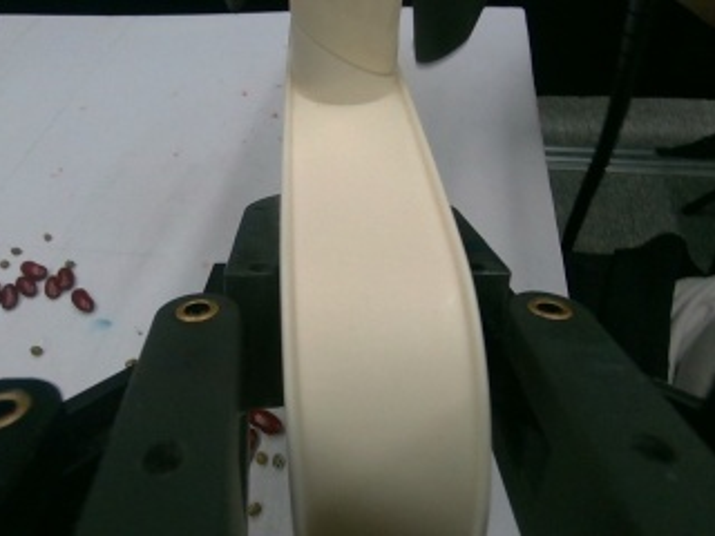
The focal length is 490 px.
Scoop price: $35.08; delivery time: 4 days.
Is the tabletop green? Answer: No, the tabletop is white.
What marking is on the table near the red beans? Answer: There is a faint blue smudge on the table near the red beans.
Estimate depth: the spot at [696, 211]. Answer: Close to 118.6 centimeters.
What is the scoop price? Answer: The scoop price is $35.08.
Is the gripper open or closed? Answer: The gripper is closed around a cream-coloured object.
